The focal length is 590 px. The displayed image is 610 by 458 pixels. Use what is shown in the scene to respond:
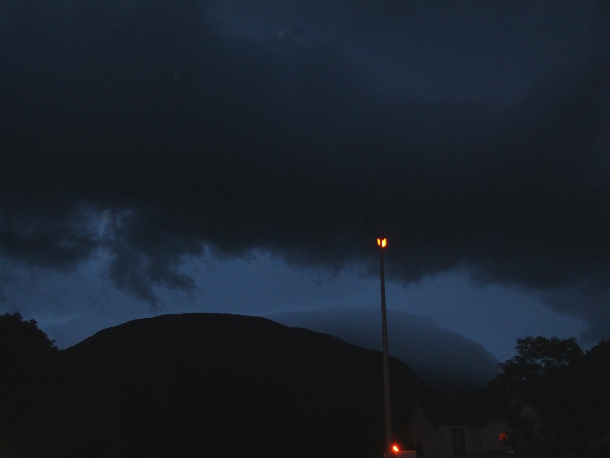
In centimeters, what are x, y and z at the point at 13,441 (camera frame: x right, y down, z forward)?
(-2406, 1753, 4834)

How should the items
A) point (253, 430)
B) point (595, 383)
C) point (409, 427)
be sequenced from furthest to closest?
point (253, 430) → point (409, 427) → point (595, 383)

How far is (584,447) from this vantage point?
26.8m

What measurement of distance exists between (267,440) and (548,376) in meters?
47.9

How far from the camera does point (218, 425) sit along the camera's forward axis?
161 feet

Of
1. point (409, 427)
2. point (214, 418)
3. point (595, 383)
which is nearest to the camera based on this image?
point (595, 383)

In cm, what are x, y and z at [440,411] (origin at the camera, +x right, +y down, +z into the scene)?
(1241, 1678, 5384)

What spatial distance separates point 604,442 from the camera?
96.2 ft

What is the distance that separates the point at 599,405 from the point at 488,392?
566cm

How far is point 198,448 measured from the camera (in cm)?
4678

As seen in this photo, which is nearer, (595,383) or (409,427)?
(595,383)

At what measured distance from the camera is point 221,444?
153 ft

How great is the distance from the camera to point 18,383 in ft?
172

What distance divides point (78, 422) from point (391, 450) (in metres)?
52.9

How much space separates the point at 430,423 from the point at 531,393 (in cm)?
2674

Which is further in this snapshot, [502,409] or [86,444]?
[86,444]

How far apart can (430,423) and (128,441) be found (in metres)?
35.1

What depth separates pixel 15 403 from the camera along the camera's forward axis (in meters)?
51.1

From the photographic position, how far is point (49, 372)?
57.3 m

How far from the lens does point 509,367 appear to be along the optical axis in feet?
97.5

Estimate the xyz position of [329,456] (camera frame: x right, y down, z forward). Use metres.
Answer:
(3.29, 30.27, 78.12)

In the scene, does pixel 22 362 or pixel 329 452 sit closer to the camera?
pixel 22 362

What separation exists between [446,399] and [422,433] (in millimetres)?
3992
